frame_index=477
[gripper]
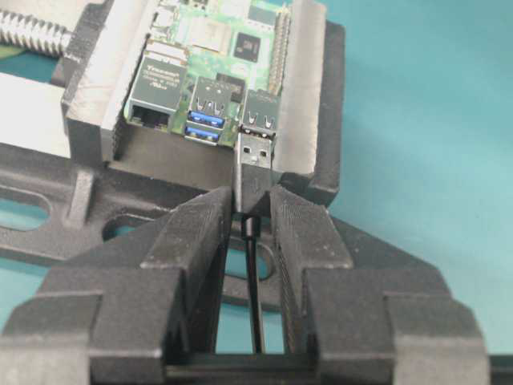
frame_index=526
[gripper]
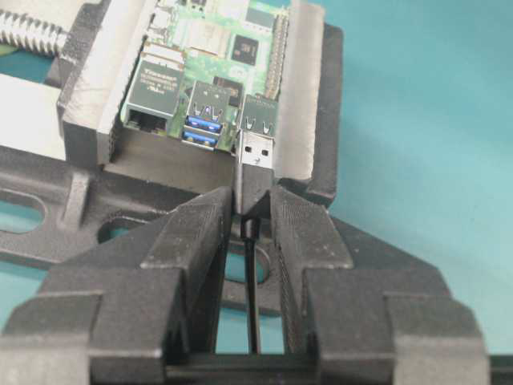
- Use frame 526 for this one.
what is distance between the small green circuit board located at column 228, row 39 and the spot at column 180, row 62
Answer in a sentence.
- My estimate is 0.030 meters.
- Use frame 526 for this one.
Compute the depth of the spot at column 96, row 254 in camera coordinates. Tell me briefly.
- 0.093 meters.
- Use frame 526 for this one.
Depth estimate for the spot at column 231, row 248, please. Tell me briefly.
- Depth: 0.238 meters.
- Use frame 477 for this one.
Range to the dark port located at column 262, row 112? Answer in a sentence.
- I'd say 0.189 meters.
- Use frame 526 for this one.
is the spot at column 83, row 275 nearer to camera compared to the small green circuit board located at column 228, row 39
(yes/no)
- Yes.
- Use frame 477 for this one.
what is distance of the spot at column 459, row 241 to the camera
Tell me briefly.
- Close to 0.280 meters.
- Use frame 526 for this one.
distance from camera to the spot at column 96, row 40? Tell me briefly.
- 0.210 meters from the camera.
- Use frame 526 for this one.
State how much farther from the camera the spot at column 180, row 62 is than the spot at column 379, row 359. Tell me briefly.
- 0.143 meters farther.
